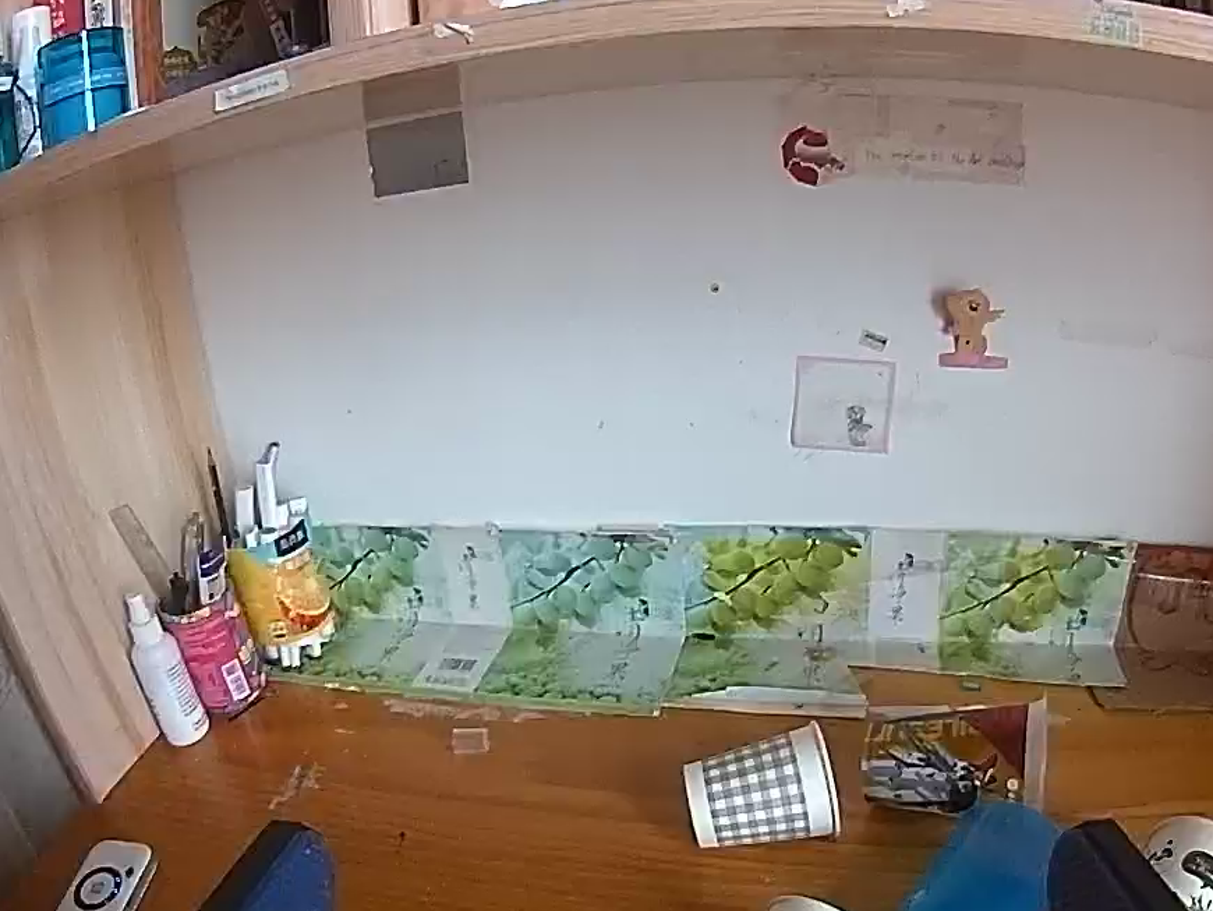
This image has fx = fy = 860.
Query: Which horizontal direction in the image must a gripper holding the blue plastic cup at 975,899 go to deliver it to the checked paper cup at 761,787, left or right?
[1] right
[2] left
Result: 2
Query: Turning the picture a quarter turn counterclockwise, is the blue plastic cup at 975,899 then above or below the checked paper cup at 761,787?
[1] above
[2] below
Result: 1
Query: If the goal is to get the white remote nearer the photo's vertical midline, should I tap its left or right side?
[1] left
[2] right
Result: 1
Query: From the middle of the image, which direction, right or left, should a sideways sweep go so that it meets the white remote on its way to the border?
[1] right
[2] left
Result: 2
